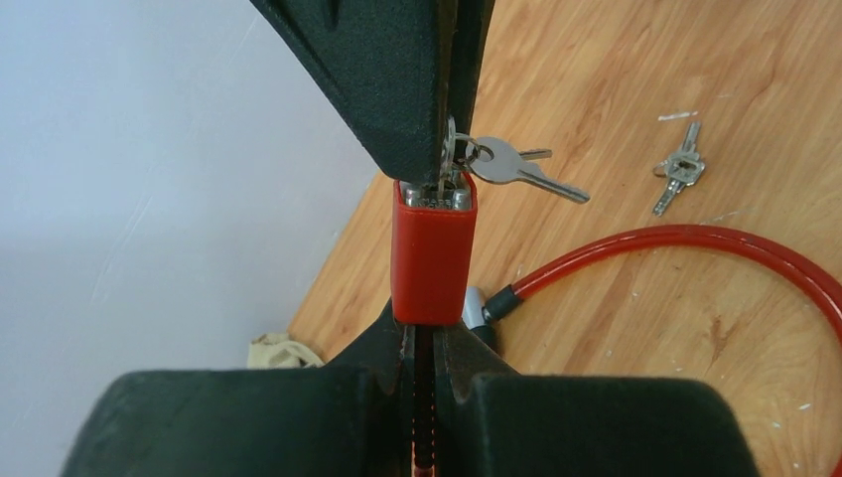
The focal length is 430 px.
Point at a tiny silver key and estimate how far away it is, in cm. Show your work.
Pixel: (682, 164)
Opposite edges: (666, 160), (694, 182)
Size in pixels = sqrt((694 - 666)^2 + (182 - 160)^2) = 36 px
Actual size: about 2.3 cm
Depth = focal length * actual size / size in pixels = 430 * 2.3 / 36 = 27.5 cm
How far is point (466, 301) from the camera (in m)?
0.344
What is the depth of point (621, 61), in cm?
36.2
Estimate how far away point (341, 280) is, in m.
0.573
